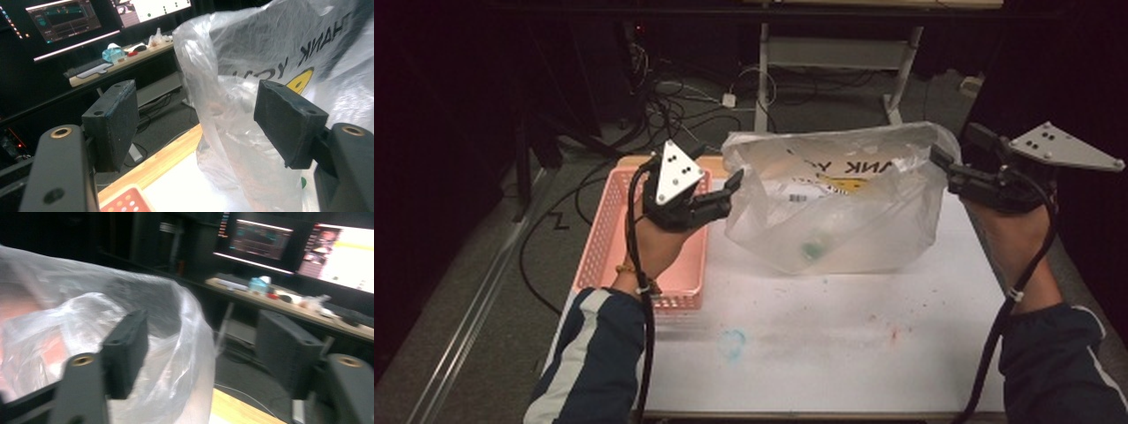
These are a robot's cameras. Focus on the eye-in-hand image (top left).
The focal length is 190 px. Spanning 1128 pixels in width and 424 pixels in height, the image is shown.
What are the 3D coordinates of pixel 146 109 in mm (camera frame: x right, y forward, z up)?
(-463, 2149, -40)

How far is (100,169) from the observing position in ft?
0.268

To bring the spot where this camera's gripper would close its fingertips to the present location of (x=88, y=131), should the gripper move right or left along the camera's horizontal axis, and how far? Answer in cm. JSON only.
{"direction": "left", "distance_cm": 4.4}

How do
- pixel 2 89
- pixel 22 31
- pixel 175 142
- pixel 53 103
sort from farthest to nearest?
pixel 2 89
pixel 22 31
pixel 53 103
pixel 175 142

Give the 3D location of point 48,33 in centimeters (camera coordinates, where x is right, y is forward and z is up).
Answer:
(-88.5, 121.5, 46.8)

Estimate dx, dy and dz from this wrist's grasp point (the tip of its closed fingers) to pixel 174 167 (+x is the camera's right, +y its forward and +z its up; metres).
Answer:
(-0.034, 0.327, -0.143)

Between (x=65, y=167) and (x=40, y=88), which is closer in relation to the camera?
(x=65, y=167)

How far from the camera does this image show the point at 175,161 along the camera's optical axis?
46.4 centimetres

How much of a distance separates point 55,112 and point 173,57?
3.579ft

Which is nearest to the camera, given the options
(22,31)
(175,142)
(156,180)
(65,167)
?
(65,167)

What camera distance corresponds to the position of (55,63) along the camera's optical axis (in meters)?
1.476

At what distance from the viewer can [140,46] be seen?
1317 mm

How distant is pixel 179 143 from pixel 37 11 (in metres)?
1.293

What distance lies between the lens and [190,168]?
42.0cm

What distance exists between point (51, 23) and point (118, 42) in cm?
43.8

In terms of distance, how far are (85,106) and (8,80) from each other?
1.857 feet

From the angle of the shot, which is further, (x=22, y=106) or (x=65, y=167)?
(x=22, y=106)

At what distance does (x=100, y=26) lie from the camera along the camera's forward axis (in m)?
1.371

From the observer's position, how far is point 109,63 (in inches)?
47.79

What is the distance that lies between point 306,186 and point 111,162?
1.141 ft

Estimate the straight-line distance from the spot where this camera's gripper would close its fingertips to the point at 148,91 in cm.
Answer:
170.6

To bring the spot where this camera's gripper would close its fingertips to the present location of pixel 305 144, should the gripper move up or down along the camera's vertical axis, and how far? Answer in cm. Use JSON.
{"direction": "down", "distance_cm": 2.0}

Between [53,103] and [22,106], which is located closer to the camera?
[53,103]

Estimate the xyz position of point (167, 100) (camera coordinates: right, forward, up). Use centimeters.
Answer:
(-23.4, 223.2, 6.1)

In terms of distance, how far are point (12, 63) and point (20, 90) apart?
203 mm

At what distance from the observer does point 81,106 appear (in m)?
1.522

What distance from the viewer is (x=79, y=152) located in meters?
0.063
